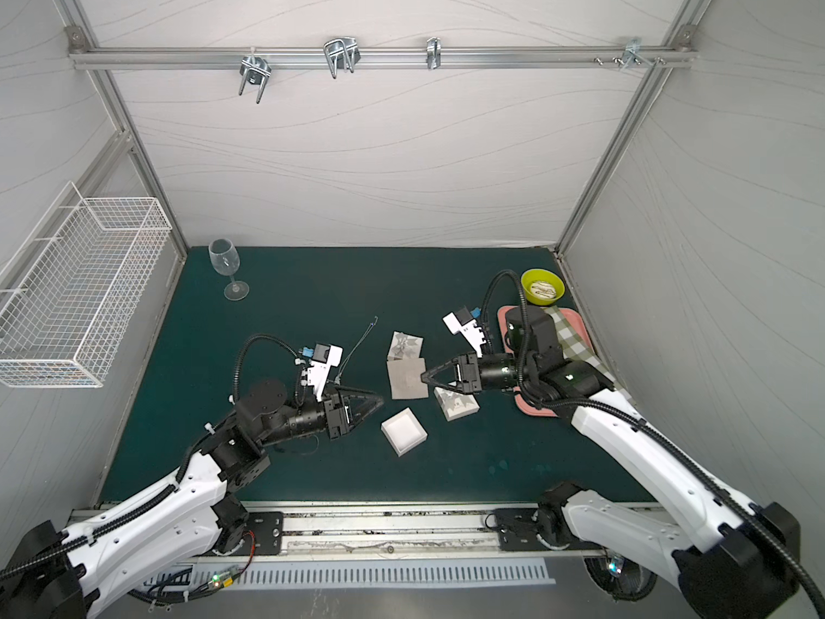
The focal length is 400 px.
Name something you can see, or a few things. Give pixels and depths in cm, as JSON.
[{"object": "silver chain necklace", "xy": [352, 352], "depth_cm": 101.2}, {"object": "clear wine glass", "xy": [223, 253], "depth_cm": 98.8}, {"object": "green bowl", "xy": [540, 287], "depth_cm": 110.8}, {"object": "white wire basket", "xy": [61, 308], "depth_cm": 70.1}]
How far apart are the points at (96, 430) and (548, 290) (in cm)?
114.5
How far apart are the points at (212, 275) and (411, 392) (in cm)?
62.1
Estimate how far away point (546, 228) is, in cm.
121.7
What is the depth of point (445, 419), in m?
0.899
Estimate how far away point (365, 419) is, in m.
0.647
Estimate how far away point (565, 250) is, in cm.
125.7
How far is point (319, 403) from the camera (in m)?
0.634
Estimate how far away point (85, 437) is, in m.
0.818
